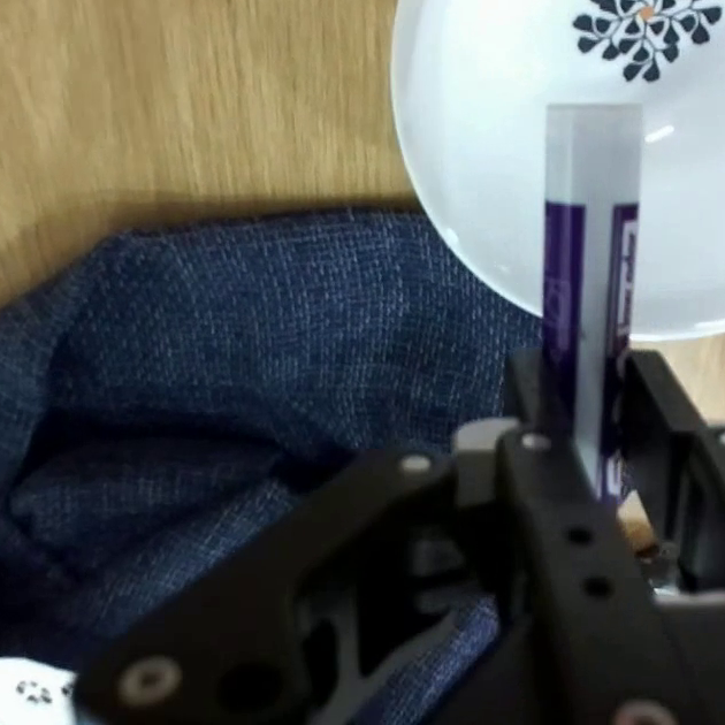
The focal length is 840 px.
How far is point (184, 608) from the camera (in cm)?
9.1
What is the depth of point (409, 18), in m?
0.184
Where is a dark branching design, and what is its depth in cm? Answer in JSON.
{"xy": [647, 10], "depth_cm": 24.2}
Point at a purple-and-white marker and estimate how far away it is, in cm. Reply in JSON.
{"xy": [594, 253], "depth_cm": 15.3}
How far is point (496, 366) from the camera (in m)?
0.293
